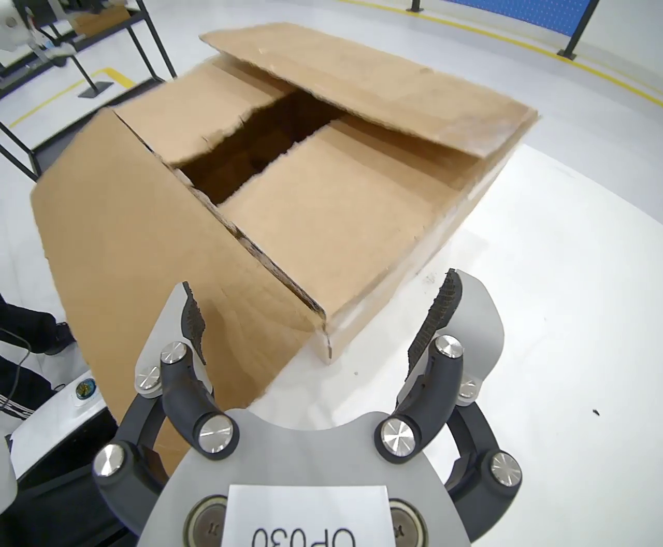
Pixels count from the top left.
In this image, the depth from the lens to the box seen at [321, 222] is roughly 16.6 cm.
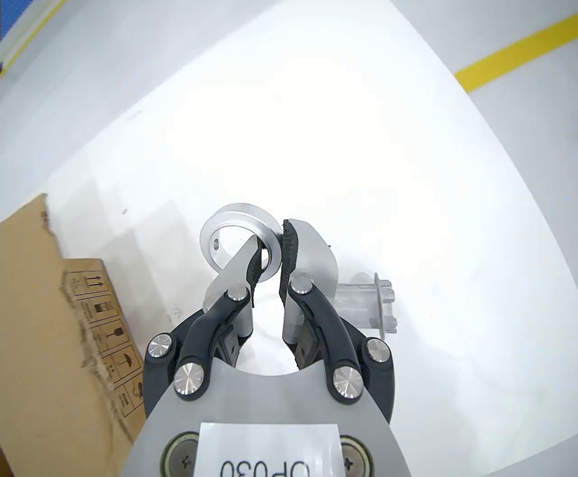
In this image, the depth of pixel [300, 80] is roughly 94.9 cm.
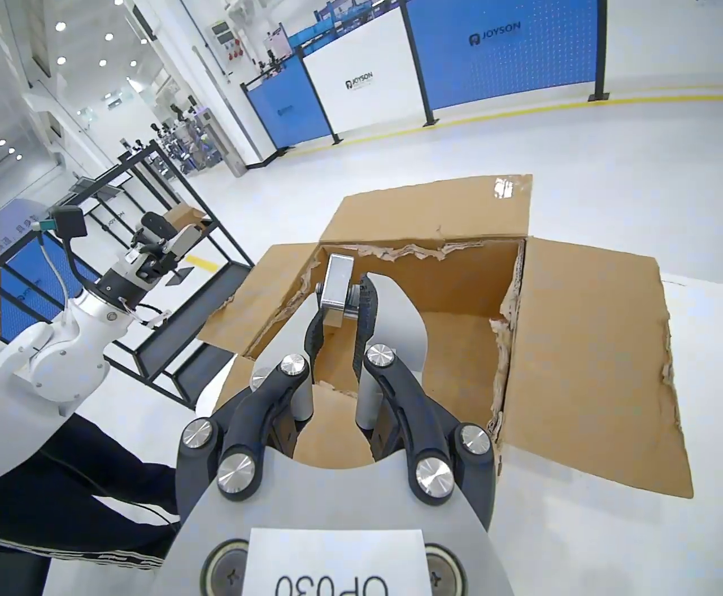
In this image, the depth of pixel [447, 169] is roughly 213.0 cm.
